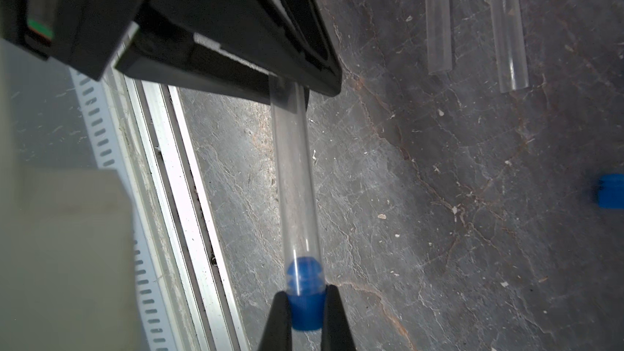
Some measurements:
[request] am i left of the test tube near x=512, y=68
(Y/N)
[reply] Y
[request] Does the robot need to move its hand up or down, as its camera sees things, to point at the test tube near x=512, y=68?
[reply] Up
[request] Where does the blue stopper near x=303, y=273 sit laterally compared with the fingertips in centimetres?
[reply] Right by 0.1 centimetres
[request] In the gripper's own coordinates, how far up or down is the blue stopper near x=303, y=273 from its approach axis in centimetres?
[reply] Up by 2.0 centimetres
[request] How far ahead along the tool axis is the test tube near x=512, y=68 from the TCP in centimetres?
[reply] ~12.2 centimetres
